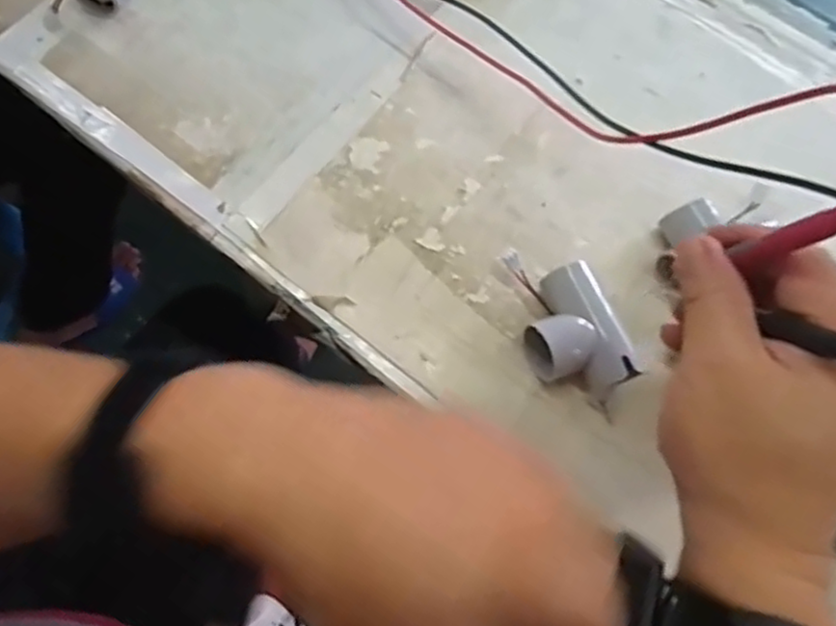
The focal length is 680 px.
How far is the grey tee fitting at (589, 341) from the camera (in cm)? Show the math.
Endpoints: (540, 279), (608, 402)
True span ≈ 8.4 cm
Apparent span = √((608 - 540)² + (402 - 279)²) = 141 px
Depth = focal length · true span / apparent span = 680 · 8.4 / 141 = 40.5 cm
